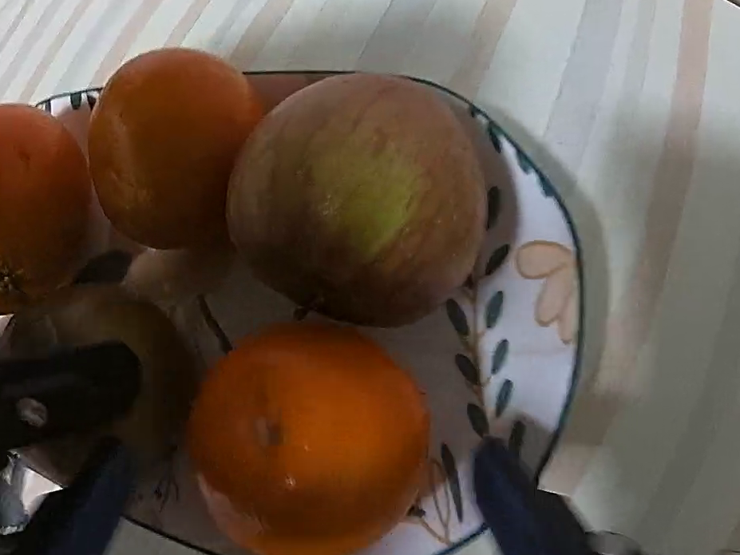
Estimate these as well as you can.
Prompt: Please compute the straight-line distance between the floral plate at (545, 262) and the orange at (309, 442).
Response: 8 cm

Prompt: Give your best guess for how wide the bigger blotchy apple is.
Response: 6 cm

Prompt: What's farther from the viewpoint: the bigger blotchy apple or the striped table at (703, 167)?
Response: the striped table

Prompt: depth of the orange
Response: 10 cm

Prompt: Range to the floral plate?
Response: 12 cm

